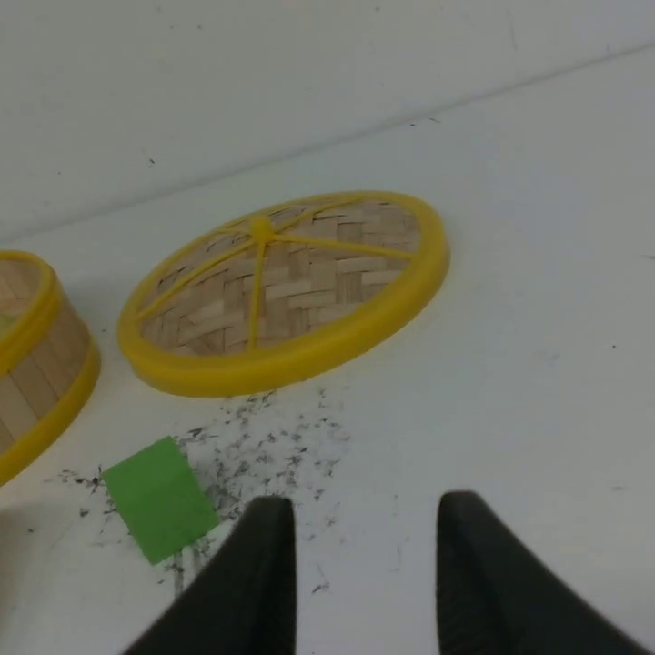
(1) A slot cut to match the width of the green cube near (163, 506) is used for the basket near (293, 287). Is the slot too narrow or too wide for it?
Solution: too narrow
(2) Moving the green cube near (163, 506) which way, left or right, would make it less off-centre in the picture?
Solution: right
